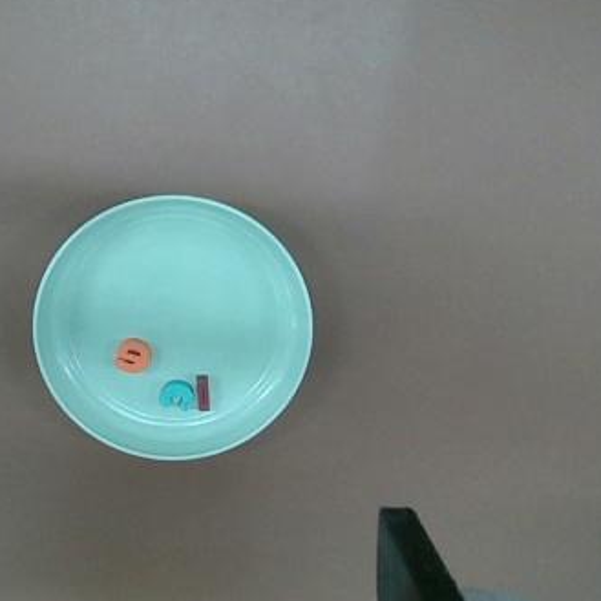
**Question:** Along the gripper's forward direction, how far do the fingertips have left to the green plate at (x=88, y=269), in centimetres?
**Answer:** About 34.8 cm

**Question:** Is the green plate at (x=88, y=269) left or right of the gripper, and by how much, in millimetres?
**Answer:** Left by 85 mm

